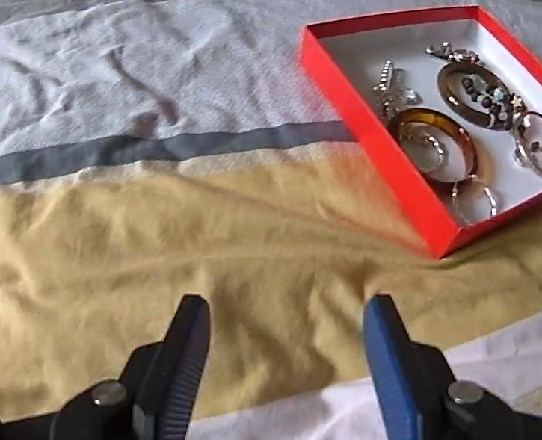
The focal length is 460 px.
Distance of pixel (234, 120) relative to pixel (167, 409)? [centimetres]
approx 27.6cm
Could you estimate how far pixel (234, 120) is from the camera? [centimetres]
Estimated at 33.3cm.
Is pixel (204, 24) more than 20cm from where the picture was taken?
yes
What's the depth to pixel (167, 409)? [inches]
Looks like 3.1in.
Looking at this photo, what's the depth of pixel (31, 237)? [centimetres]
I'd estimate 25.5cm.
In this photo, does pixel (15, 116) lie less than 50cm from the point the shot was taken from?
yes
